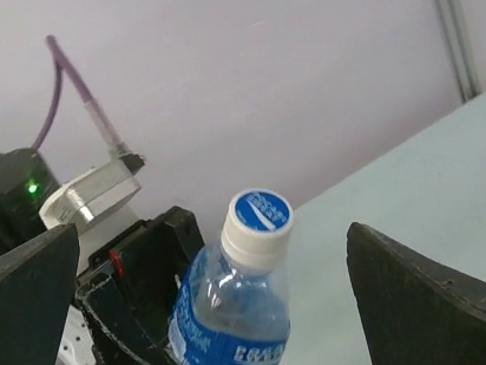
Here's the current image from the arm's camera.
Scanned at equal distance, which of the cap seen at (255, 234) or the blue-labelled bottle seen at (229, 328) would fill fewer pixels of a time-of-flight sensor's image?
the cap

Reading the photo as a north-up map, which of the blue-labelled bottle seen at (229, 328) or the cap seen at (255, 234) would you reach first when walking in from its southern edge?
the blue-labelled bottle

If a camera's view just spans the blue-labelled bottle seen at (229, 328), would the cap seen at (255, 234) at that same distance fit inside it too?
yes

